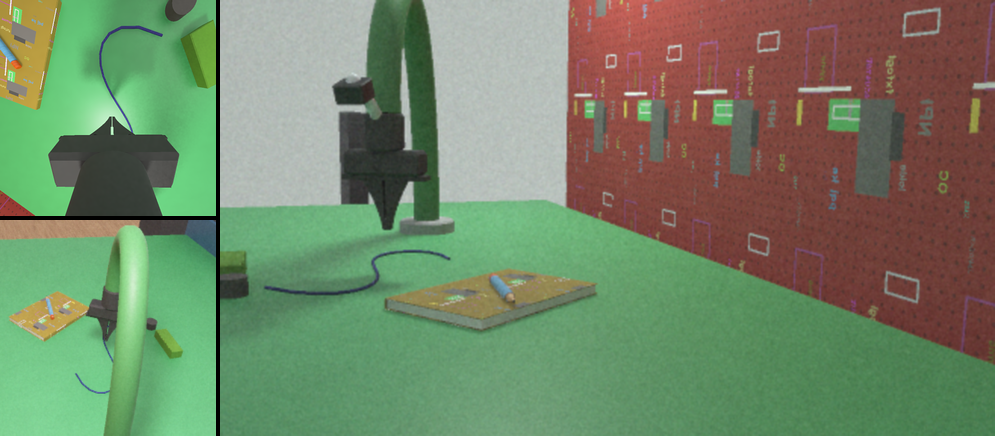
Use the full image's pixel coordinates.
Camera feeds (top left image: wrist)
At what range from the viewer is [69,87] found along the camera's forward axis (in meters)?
0.210

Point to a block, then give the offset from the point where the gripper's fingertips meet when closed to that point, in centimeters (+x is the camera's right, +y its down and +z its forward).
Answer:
(205, 55), offset (14.6, -10.1, -1.2)

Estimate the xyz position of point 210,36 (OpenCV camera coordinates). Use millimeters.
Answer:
(151, -106, 152)

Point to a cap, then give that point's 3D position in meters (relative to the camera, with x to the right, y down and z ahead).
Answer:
(178, 9), at (0.101, -0.141, 0.146)

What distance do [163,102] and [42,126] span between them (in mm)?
274

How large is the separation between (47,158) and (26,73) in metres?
0.213

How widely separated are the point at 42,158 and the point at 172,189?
1.224 feet

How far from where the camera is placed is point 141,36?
0.578 feet

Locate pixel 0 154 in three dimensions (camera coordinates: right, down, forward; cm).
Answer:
(-28.5, 12.3, 27.5)

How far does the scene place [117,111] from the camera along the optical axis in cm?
22.3

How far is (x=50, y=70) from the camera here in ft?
0.658

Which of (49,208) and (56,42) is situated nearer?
(56,42)

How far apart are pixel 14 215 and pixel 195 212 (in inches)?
23.70

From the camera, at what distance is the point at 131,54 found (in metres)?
0.186

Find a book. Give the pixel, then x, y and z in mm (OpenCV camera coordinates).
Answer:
[21, 38], at (-145, -116, 174)

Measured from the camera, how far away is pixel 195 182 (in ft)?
0.929

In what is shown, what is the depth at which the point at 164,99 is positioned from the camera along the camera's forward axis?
0.692 ft

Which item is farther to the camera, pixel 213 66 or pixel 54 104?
pixel 54 104

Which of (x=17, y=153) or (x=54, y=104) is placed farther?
(x=17, y=153)

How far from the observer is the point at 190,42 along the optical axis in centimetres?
15.9
